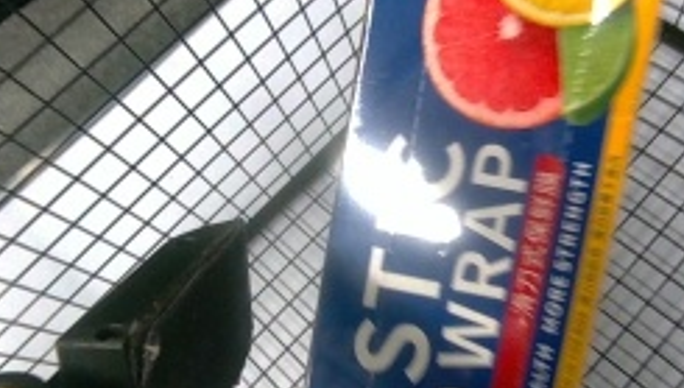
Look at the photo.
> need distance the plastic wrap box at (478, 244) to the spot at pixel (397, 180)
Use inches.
0.7 inches
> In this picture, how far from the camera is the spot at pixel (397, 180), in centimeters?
11.0 centimeters
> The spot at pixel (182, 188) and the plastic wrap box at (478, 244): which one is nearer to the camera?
the plastic wrap box at (478, 244)
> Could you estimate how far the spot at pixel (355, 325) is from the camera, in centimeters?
11.2 centimeters
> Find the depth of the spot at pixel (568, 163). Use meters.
0.103 meters
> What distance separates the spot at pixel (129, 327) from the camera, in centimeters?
6.7 centimeters
